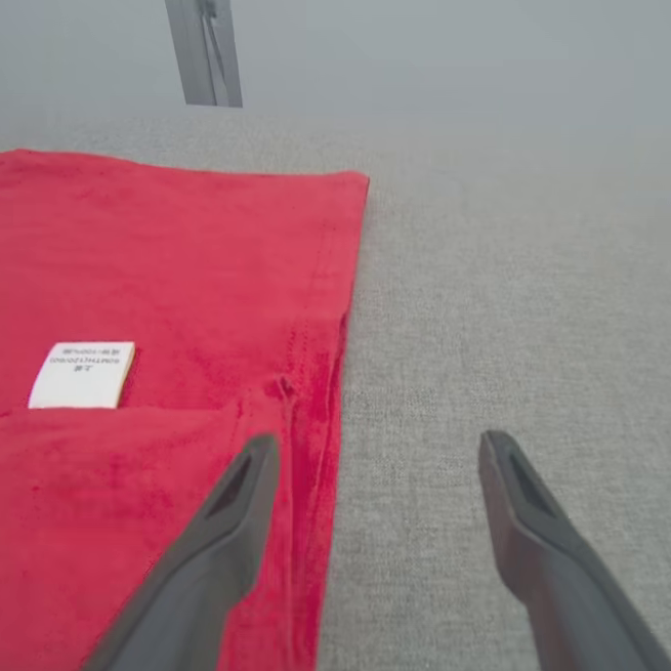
the label physical width (m): 0.028
estimated depth of the hem (m): 0.183
the label depth value (m): 0.161
